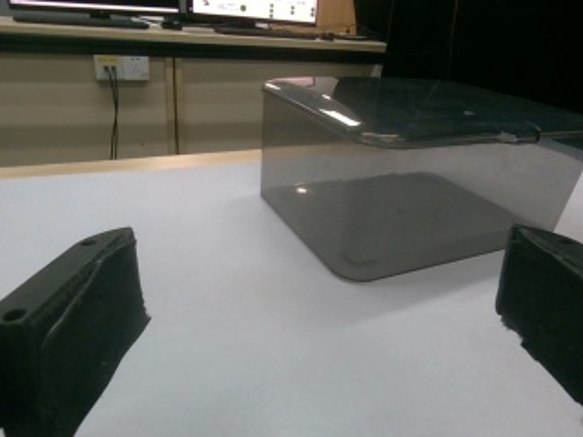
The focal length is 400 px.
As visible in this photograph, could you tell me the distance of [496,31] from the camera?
4.594 feet

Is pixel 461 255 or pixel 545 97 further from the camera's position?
pixel 545 97

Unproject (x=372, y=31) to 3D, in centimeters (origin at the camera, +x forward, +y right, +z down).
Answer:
(194.7, 39.5, -91.6)

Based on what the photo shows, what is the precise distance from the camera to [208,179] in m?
0.395

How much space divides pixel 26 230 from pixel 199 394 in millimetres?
199

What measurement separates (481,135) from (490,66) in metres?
1.423

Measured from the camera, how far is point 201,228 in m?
0.311

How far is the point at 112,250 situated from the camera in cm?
8.0

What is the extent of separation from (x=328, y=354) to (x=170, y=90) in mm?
1394

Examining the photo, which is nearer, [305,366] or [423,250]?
[305,366]

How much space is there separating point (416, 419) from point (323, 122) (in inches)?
6.79

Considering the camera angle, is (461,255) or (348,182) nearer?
(348,182)

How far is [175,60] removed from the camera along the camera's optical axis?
1383mm

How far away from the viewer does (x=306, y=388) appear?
188 millimetres

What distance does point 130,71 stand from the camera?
51.01 inches

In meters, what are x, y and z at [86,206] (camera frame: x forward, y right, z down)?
(0.325, -0.172, -0.010)

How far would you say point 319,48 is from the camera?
124.9 cm

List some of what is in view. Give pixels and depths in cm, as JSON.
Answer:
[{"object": "box", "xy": [412, 172], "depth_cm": 23.6}]
